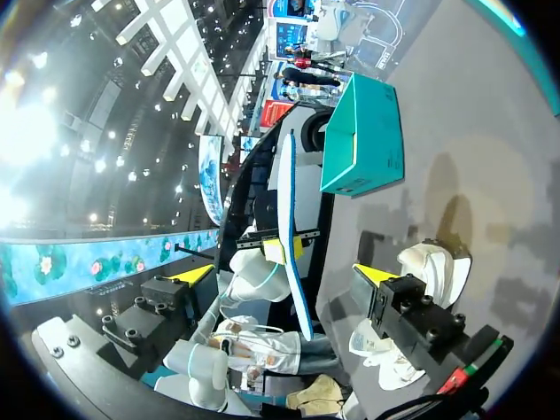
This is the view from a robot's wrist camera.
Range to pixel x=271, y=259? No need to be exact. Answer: Approx. 0.2 m.
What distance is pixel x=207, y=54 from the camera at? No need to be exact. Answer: Approx. 5.4 m.
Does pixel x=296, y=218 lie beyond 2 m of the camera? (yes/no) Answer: Yes.
